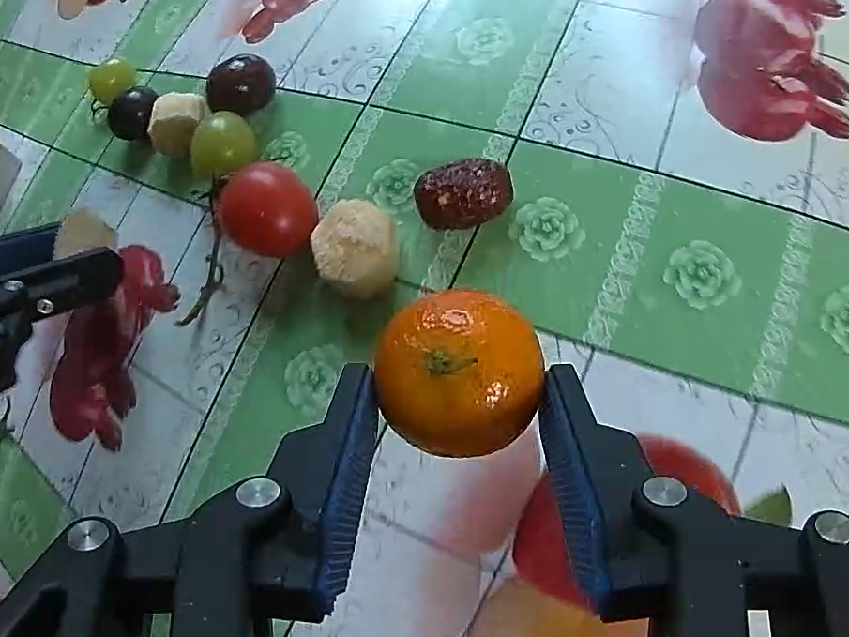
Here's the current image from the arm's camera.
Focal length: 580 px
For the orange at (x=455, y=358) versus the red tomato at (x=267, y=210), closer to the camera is the orange.
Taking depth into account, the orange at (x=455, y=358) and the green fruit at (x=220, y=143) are one hundred thirty-nine millimetres apart.
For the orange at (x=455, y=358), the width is thirty-four millimetres.
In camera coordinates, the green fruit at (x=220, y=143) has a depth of two hundred two millimetres.
